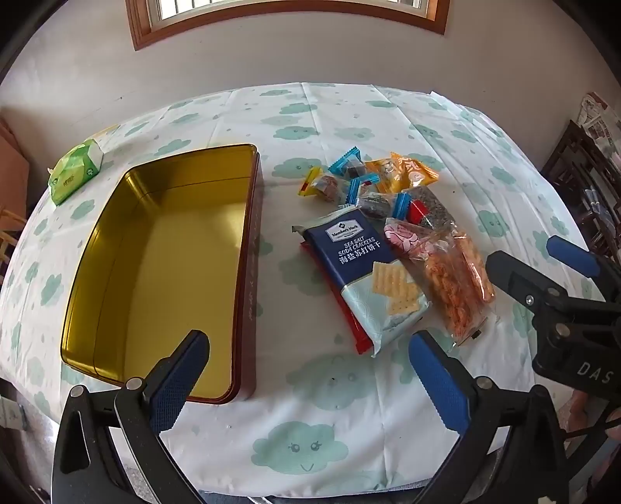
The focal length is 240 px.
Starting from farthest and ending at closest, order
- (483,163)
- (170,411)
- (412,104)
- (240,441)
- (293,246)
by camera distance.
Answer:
1. (412,104)
2. (483,163)
3. (293,246)
4. (240,441)
5. (170,411)

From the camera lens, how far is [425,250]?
0.18 m

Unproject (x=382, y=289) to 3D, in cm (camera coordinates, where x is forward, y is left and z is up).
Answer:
(16.7, -5.3, -1.9)

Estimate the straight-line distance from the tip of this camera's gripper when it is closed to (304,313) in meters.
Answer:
0.06

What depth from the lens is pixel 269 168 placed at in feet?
0.91

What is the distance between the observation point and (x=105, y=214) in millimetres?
187

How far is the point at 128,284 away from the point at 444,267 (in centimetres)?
29.8

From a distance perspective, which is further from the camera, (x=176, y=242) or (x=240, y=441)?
(x=176, y=242)

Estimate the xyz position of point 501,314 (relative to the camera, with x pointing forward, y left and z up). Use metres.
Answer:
(0.182, -0.196, -0.052)

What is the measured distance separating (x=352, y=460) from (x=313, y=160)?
0.32m

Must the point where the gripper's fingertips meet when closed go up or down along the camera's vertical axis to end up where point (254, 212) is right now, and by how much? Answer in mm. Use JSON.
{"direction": "up", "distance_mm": 79}

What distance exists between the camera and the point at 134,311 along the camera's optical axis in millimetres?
184

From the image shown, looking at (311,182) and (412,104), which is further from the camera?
(412,104)

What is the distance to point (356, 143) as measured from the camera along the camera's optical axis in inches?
12.22

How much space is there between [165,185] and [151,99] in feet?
3.90

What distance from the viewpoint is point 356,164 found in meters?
0.24

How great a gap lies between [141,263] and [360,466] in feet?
0.90

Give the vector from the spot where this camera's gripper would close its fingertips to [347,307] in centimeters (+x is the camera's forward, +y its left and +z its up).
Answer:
(4.3, -2.9, 0.2)

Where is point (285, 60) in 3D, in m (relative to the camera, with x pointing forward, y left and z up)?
(0.822, 0.113, 0.962)

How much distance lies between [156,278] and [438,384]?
239 mm

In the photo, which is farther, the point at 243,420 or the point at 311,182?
the point at 311,182

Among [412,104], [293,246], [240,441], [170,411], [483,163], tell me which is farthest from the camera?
[412,104]

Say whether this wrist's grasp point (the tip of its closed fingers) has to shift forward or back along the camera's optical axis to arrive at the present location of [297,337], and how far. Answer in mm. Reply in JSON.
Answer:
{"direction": "forward", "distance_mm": 48}

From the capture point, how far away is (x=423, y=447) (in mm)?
129

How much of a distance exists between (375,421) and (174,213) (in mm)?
287

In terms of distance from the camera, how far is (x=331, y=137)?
316 millimetres

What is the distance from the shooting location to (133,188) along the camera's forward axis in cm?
23.0
